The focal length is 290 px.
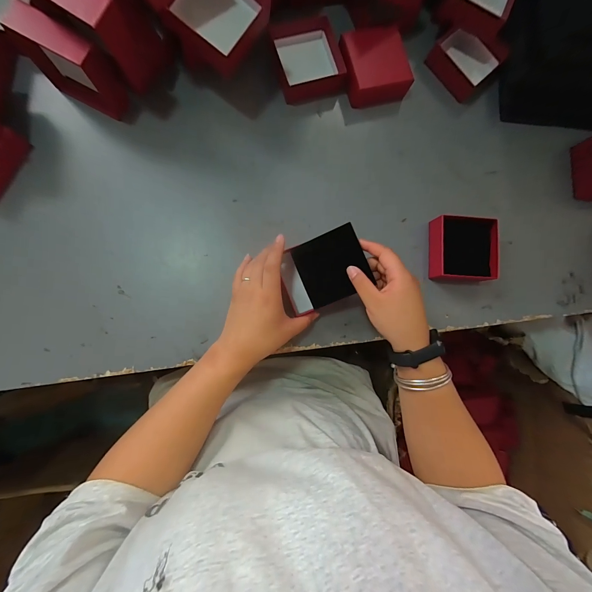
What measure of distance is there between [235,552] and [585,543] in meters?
0.95

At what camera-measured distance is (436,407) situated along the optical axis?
32.7 cm

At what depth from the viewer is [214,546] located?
195mm

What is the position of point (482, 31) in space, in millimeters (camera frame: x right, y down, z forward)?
(278, -394, 426)

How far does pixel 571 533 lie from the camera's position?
70.1 cm

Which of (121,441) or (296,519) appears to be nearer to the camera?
(296,519)

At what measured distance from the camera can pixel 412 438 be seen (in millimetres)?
338

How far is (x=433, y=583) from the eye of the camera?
181mm

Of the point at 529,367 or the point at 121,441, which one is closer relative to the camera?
the point at 121,441

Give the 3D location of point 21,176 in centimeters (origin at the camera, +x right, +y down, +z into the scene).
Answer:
(-35.1, -15.2, 36.5)

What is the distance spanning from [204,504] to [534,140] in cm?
64.8

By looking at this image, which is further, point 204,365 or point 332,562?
point 204,365

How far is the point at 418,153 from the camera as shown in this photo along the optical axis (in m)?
0.45

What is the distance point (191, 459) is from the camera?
12.80 inches

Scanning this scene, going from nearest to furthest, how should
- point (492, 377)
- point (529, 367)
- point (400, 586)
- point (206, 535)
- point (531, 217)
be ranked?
point (400, 586) → point (206, 535) → point (531, 217) → point (529, 367) → point (492, 377)

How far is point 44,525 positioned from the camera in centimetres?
25.3

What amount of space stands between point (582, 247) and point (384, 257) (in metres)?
0.40

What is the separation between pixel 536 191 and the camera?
46.8 centimetres

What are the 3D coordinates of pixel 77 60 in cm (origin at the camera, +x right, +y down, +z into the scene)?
(-22.7, -24.5, 29.7)

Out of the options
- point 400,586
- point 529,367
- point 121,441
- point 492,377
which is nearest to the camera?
point 400,586

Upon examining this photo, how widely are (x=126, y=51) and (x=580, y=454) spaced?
1.12 metres

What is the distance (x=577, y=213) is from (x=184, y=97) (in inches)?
25.18

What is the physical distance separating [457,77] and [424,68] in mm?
51
